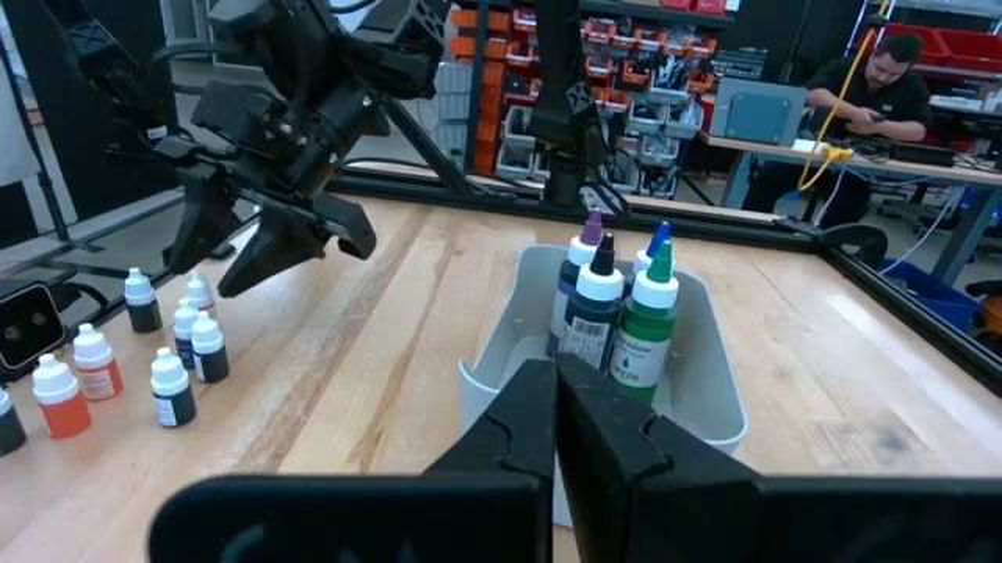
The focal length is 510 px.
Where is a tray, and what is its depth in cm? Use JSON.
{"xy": [697, 399], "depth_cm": 32.6}
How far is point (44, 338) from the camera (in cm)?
32.8
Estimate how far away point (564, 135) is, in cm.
64.5
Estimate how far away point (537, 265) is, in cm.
39.2
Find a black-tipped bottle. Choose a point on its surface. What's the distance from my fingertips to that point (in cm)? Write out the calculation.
Where the fingertips would meet: at (552, 370), depth: about 10.9 cm
Black-tipped bottle: at (592, 313), depth: about 32.2 cm
Forward = object depth - fingertip depth = 32.2 - 10.9 = 21.3 cm
Right of the fingertips: about 4.6 cm
Down from the fingertips: about 0.0 cm
Distance = sqrt(forward^2 + right^2 + down^2) = sqrt(21.3^2 + 4.6^2 + 0.0^2) = 21.8 cm
